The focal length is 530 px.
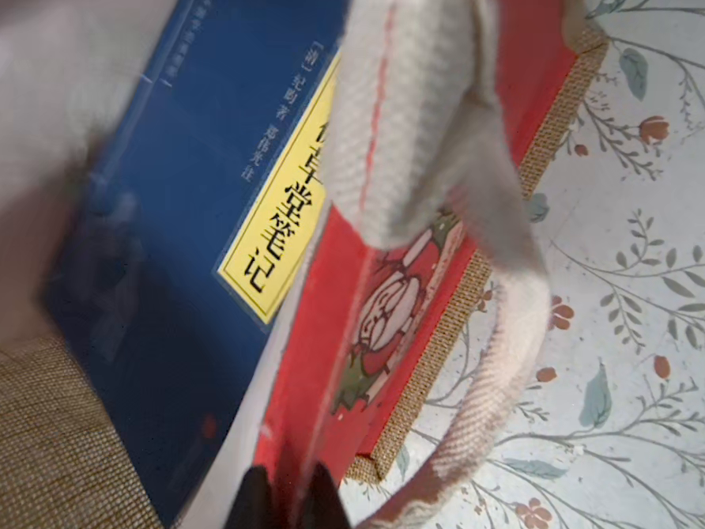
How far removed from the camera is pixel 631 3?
0.852 ft

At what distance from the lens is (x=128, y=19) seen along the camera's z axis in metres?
0.197

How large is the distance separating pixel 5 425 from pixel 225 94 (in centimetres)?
15.2

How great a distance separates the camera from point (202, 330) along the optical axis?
18.9cm

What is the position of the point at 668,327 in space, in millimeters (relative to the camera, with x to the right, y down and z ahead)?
(144, 25, 270)

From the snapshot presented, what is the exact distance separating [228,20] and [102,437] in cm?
16.6

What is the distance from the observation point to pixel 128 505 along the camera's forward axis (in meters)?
0.207

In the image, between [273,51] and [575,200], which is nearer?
[273,51]

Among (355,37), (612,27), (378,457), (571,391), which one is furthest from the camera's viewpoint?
(378,457)

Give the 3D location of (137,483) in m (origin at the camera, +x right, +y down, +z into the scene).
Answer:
(-0.086, 0.080, 0.214)

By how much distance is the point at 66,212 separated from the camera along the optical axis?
22.3 cm

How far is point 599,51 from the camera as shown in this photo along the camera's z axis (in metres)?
0.262

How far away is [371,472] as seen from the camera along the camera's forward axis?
12.75 inches

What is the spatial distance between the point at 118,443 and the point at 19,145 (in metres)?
0.120

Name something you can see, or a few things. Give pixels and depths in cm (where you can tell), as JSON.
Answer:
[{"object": "white loop handle", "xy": [420, 83]}, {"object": "yellow title label", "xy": [281, 221], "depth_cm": 17.4}]

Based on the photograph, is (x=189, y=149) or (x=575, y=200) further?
(x=575, y=200)

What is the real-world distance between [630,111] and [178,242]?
0.720 ft

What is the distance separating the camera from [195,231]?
0.193 meters
